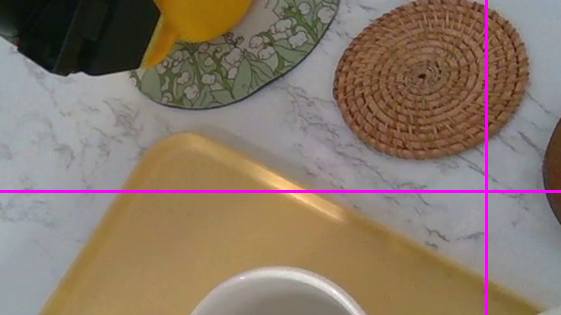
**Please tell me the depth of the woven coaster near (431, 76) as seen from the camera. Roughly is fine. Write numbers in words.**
Three hundred seven millimetres

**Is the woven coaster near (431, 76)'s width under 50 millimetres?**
No

